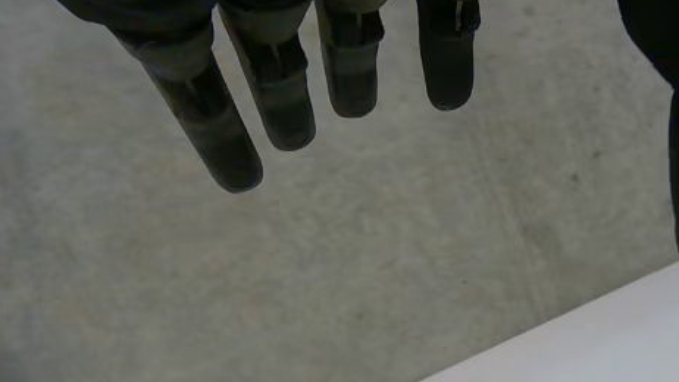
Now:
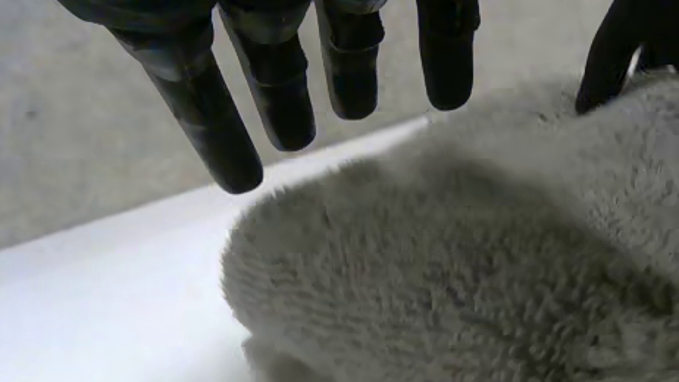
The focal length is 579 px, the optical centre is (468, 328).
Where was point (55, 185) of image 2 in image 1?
[371, 367]
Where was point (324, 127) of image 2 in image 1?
[565, 294]
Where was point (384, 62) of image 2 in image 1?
[611, 235]
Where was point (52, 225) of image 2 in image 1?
out of view
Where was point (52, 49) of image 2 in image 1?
[375, 268]
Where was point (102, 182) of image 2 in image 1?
[402, 360]
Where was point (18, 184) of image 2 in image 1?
[348, 368]
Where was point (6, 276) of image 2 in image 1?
out of view
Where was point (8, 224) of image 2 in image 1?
out of view
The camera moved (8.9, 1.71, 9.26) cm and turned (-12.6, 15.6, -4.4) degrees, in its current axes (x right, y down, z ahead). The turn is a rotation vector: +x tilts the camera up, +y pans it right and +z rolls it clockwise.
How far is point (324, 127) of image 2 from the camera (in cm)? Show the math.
In image 1: (565, 294)
Lens distortion: small
Corrected for the turn = (565, 294) rotated by (12.6, -15.6, 4.4) degrees = (414, 164)
Disparity in x = 414 - 324 = 90 px
Pixels from centre = 414 - 468 = -54 px
Depth = (focal length × move right - pixels from centre × move ahead) / disparity = (579 × 8.9 - (-54) × 9.26) / 90 = (5153.1 - (-500.04)) / 90 = 5653.14 / 90 = 62.8 cm
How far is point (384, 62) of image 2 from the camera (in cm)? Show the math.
In image 1: (611, 235)
Lens distortion: small
Corrected for the turn = (611, 235) rotated by (12.6, -15.6, 4.4) degrees = (466, 108)
Disparity in x = 466 - 384 = 82 px
Pixels from centre = 466 - 468 = -2 px
Depth = (focal length × move right - pixels from centre × move ahead) / disparity = (579 × 8.9 - (-2) × 9.26) / 82 = (5153.1 - (-18.52)) / 82 = 5171.62 / 82 = 63.1 cm
